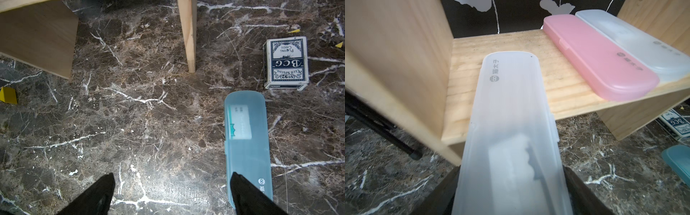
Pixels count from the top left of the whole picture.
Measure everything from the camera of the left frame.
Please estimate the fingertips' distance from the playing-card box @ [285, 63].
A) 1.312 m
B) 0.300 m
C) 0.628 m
B)

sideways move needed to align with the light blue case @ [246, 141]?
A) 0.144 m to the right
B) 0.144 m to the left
A)

